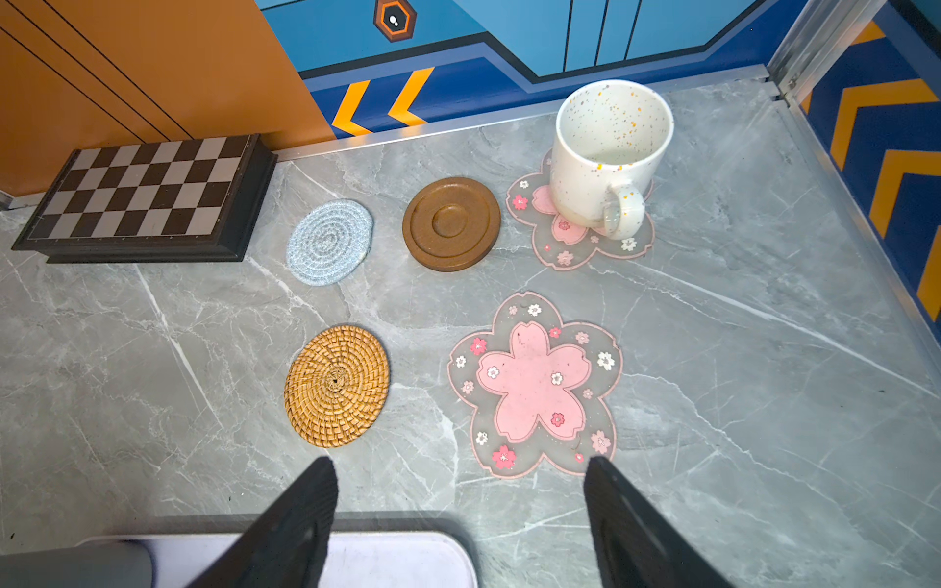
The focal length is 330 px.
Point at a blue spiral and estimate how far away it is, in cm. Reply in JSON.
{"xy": [331, 241], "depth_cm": 38.5}
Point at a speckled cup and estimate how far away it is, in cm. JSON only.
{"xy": [609, 153], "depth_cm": 34.3}
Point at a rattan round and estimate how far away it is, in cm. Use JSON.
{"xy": [336, 388], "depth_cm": 32.0}
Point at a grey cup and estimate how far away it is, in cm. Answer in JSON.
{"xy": [76, 566], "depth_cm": 25.0}
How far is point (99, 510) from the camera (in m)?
0.320
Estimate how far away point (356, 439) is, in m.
0.304
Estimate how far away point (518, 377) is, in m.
0.300
